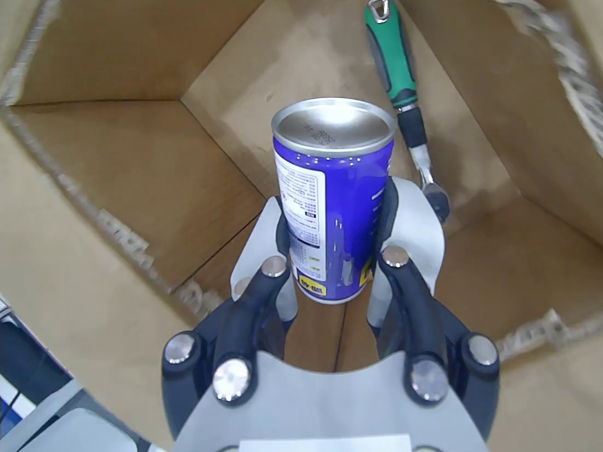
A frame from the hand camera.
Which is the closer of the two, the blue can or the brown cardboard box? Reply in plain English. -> The nearer one is the blue can.
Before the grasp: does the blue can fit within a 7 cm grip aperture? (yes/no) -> Yes.
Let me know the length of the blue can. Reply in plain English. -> It's about 8.9 cm long.
